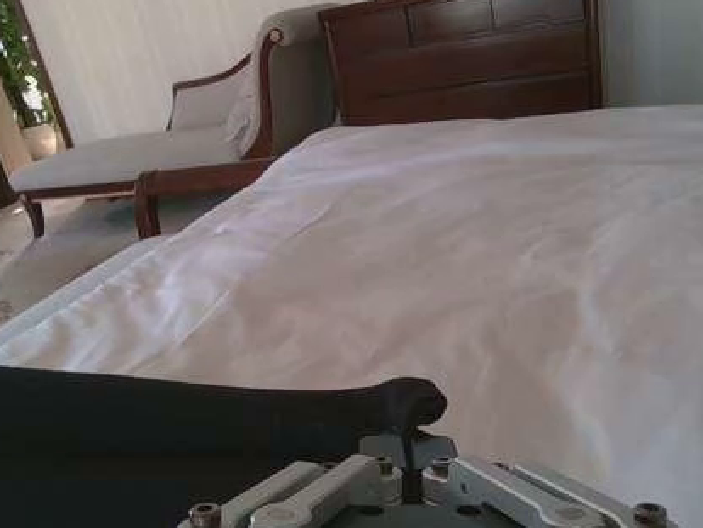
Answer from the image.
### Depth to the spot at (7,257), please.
Its depth is about 356.4 centimeters.

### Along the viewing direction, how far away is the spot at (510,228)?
77.8 centimeters from the camera.

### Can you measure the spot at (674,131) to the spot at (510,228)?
They're about 46.0 centimeters apart.

